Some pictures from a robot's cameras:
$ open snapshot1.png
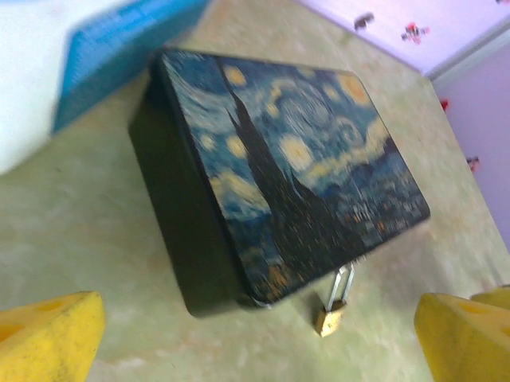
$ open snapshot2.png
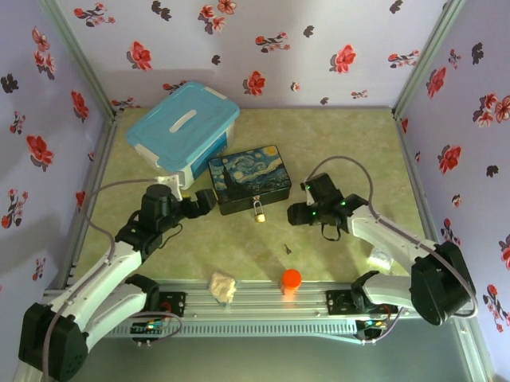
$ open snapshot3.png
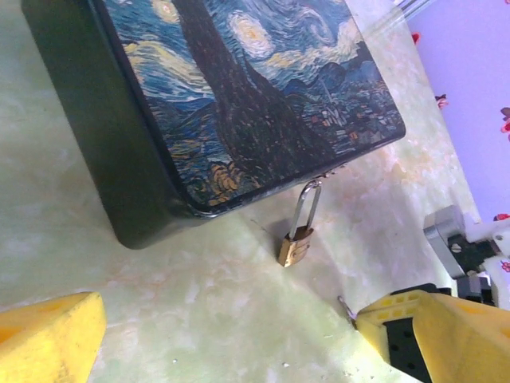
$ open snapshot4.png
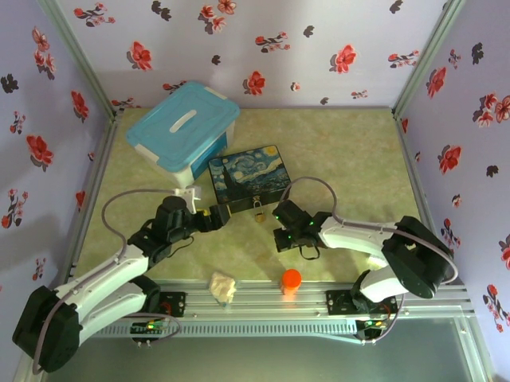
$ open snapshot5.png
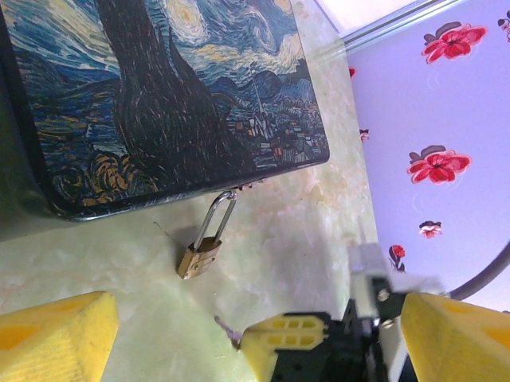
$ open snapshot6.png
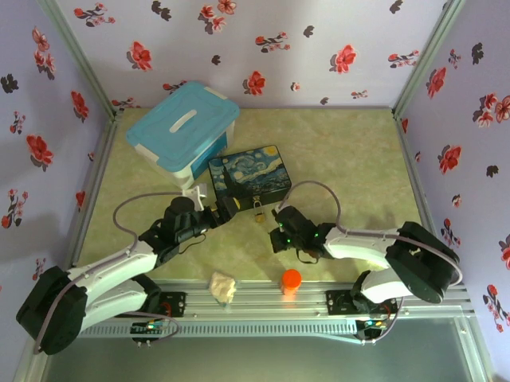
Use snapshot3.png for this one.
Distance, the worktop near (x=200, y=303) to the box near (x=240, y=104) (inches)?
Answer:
5.0
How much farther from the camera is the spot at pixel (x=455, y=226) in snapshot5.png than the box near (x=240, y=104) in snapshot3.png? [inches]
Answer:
19.5
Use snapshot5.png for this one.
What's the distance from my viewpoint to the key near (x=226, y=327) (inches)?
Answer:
10.1
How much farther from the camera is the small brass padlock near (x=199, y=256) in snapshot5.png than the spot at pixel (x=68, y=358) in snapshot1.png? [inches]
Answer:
5.5
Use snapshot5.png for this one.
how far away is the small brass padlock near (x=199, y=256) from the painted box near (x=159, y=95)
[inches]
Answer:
4.7
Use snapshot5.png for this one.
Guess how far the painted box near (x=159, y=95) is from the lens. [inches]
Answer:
5.3
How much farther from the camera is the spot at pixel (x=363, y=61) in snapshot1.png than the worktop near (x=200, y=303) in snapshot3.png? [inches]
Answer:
15.7
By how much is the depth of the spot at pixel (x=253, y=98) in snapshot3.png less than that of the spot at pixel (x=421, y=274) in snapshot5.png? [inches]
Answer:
20.2
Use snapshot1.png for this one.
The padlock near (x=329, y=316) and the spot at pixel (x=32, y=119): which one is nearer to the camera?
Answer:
spot at pixel (x=32, y=119)
